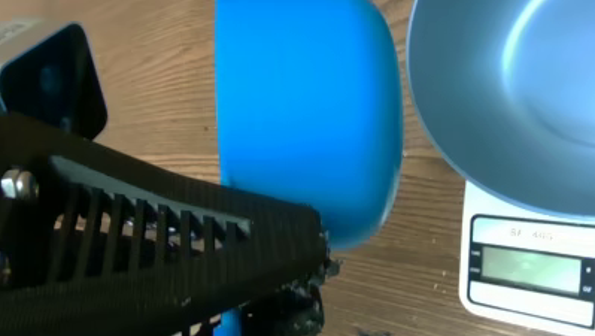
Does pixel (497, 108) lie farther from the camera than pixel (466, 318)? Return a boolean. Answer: False
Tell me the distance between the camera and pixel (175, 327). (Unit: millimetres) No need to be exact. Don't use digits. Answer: Eighty millimetres.
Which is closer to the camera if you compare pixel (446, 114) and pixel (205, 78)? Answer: Pixel (446, 114).
